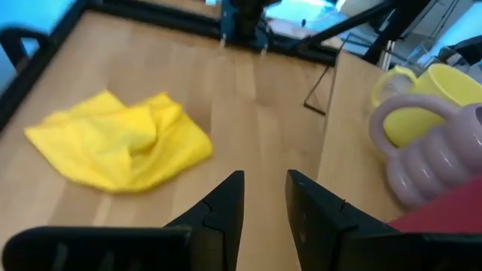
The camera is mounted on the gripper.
Horizontally, the purple mug @ (429, 151) is offset from the gripper to the right.
